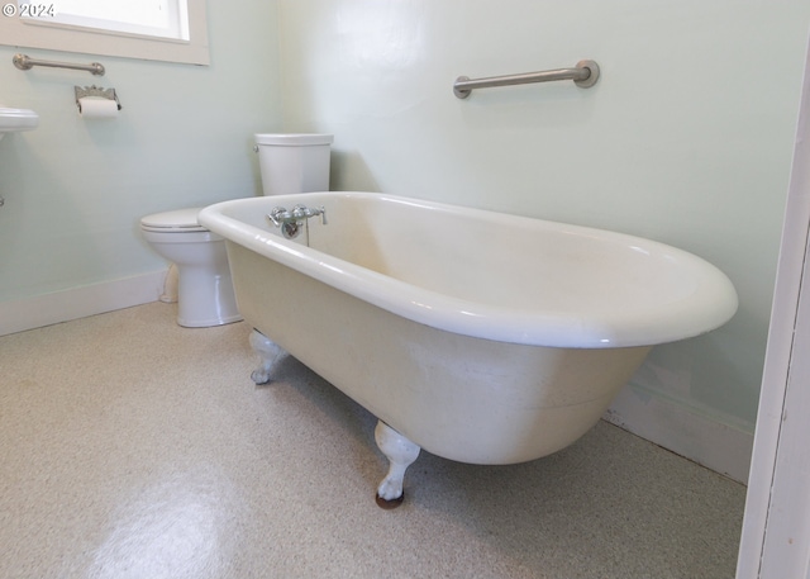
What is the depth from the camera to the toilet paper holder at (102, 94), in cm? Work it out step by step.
Opposite edges: (75, 99), (118, 97)
Real size across the view ~ 17.1 cm
Size in the image = sqrt((118 - 75)**2 + (99 - 97)**2) = 43 px
Focal length ~ 480 px
Depth = focal length * real size / size in the image = 480 * 17.1 / 43 = 190.9 cm
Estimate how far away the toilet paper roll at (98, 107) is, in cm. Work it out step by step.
Opposite edges: (79, 107), (118, 107)
Real size across the view ~ 14.9 cm
Size in the image = 118 - 79 = 39 px
Depth = focal length * real size / size in the image = 480 * 14.9 / 39 = 183.4 cm
